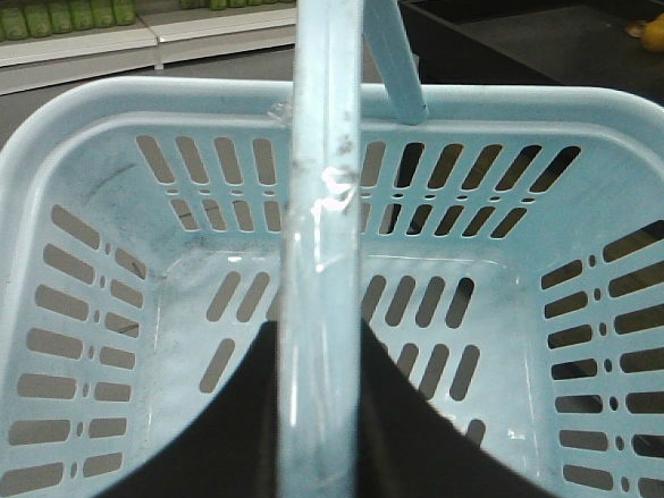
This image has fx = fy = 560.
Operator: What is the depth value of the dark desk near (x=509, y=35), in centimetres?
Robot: 146.1
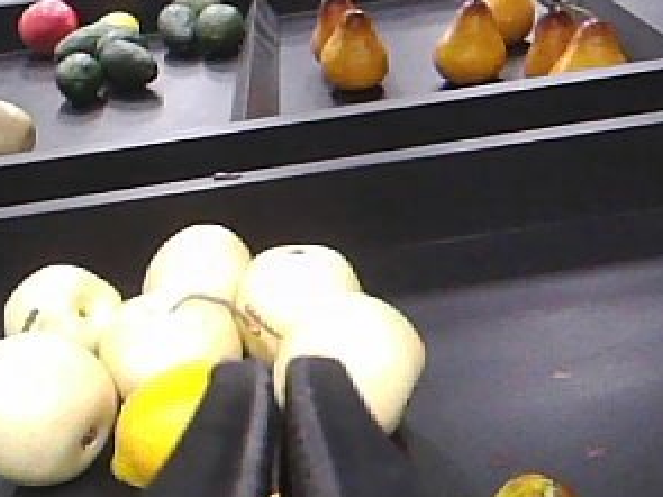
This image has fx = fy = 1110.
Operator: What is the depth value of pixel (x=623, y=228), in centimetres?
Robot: 84.5
